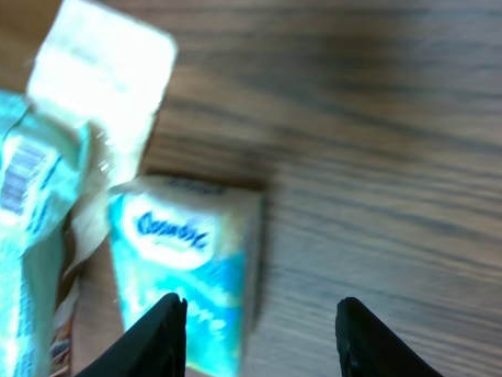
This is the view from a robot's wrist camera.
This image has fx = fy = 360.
Q: Give an estimate of the overall length of the barcode.
A: 2.3 cm
